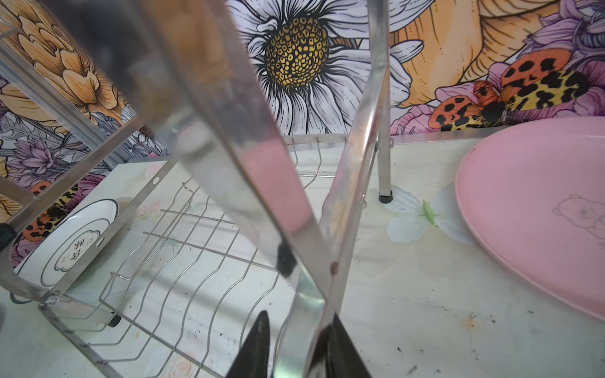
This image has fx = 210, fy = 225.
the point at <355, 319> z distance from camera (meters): 0.198
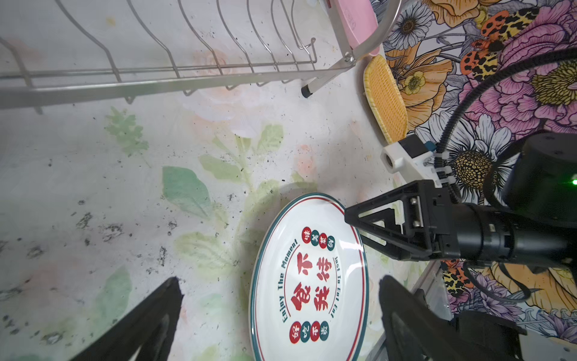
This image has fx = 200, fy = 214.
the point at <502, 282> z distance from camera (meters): 0.524
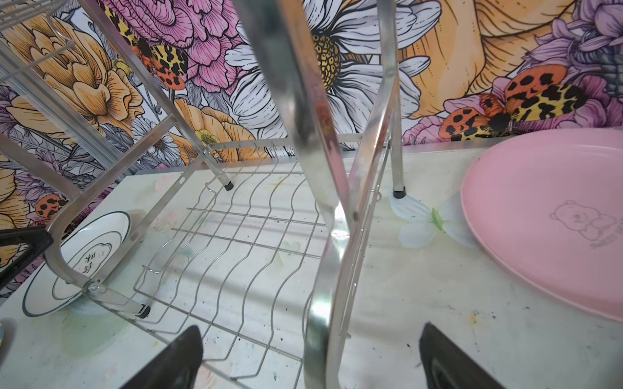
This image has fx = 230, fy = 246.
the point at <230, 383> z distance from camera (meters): 0.219
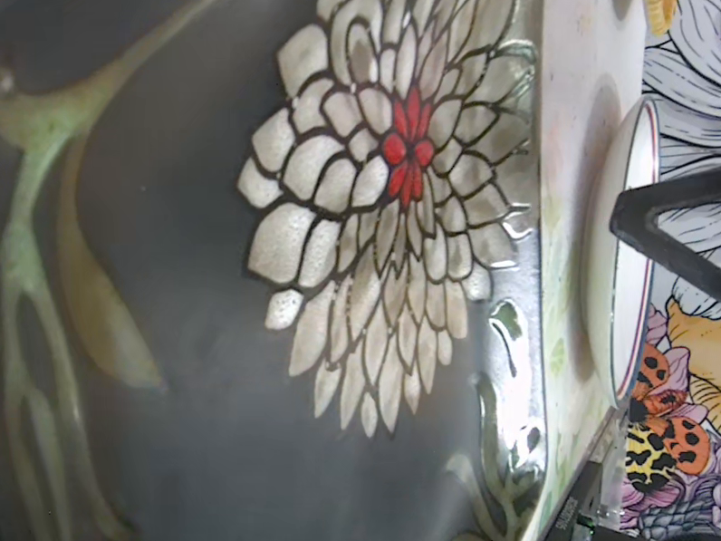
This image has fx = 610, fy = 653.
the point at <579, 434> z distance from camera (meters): 0.478
